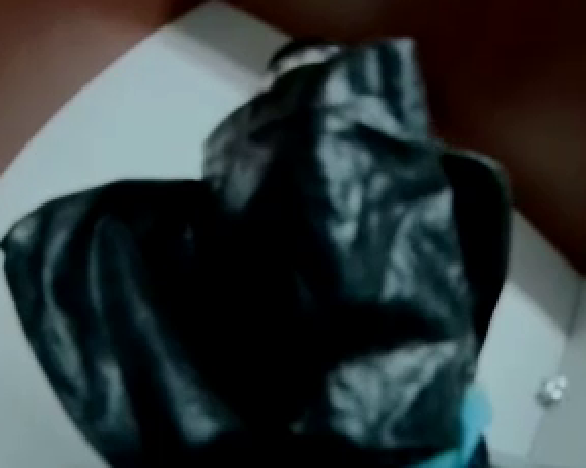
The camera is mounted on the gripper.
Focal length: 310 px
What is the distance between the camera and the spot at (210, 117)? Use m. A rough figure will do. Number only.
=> 0.13
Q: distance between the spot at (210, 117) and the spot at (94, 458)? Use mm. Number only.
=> 140
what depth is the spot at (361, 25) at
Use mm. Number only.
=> 126
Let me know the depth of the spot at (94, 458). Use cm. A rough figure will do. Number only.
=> 9
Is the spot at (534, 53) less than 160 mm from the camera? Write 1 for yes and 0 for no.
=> 1
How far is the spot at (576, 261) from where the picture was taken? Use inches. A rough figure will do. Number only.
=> 5
